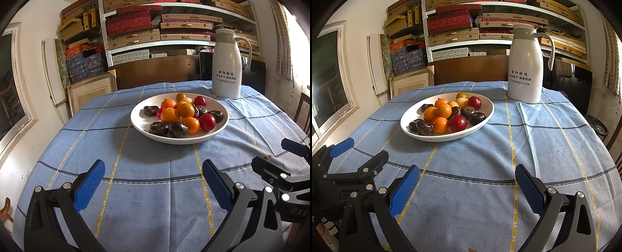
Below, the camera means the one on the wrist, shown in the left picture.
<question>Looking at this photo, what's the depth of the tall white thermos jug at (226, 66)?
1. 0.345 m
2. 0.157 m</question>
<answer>1</answer>
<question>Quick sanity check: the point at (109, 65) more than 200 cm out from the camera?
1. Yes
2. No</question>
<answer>2</answer>
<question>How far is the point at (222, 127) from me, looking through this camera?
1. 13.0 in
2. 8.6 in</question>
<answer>2</answer>
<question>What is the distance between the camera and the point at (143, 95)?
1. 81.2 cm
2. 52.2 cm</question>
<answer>2</answer>
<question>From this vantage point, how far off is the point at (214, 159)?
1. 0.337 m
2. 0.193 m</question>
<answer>2</answer>
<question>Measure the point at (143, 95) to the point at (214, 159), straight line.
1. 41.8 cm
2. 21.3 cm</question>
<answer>1</answer>
